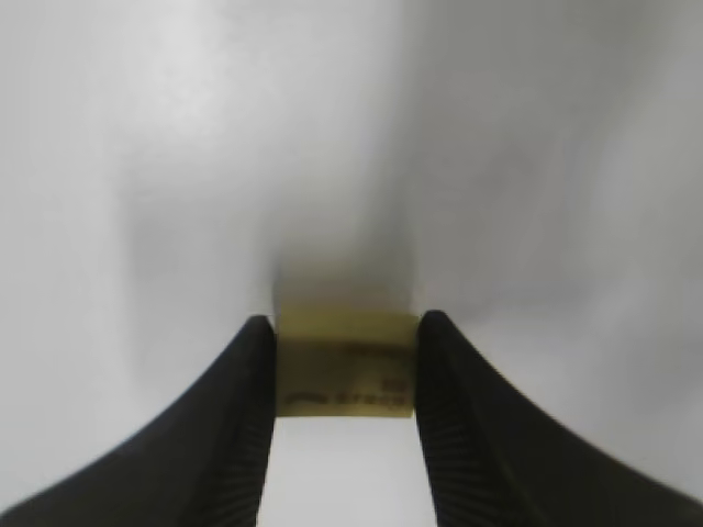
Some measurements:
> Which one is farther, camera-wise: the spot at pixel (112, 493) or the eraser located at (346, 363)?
eraser located at (346, 363)
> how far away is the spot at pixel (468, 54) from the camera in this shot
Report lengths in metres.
0.099
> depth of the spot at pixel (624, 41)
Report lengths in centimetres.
9.9
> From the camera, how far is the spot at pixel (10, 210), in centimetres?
11.1
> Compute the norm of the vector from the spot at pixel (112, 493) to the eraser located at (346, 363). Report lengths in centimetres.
5.8
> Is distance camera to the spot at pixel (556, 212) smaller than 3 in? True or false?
False
